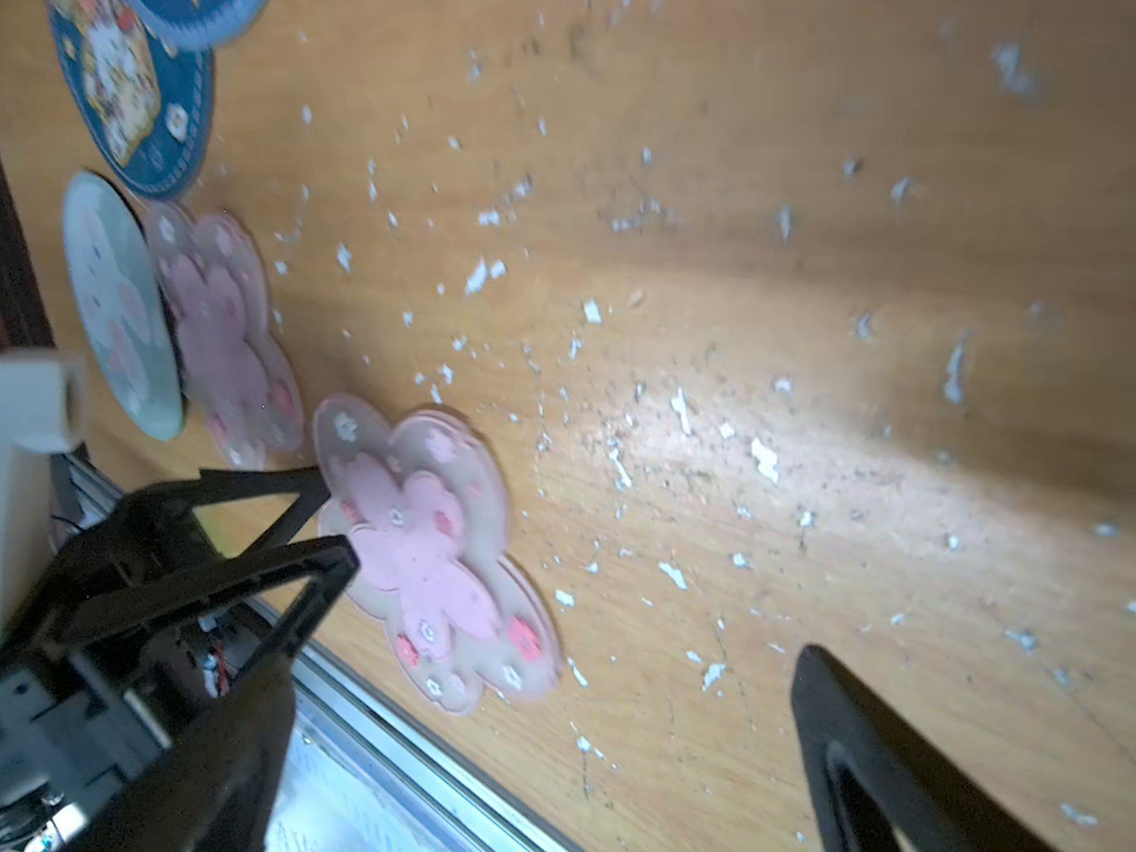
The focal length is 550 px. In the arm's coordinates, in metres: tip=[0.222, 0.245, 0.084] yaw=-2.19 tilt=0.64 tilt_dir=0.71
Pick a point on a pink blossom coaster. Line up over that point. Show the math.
Pink blossom coaster: pixel (421, 507)
Where the gripper would land: (690, 487)
Gap right in the image ≈ -0.113 m
Gap up in the image ≈ -0.048 m
Image right, in the arm's axes = (cos(yaw), sin(yaw)) = (cos(-2.19), sin(-2.19)) = (-0.580, -0.814)
Image up, in the arm's axes = (-sin(yaw), cos(yaw)) = (0.814, -0.580)
Move = gap right * image right + gap up * image up = -0.113 * (-0.580, -0.814) + (-0.048) * (0.814, -0.580) = (0.026, 0.120) m
New position = tip + move = (0.222, 0.245) + (0.026, 0.120) = (0.248, 0.365) m
Distance to move = sqrt(0.026^2 + 0.120^2) = 0.123 m
Lined up already (within 0.02 m)? 0.123 >= 0.02, so no
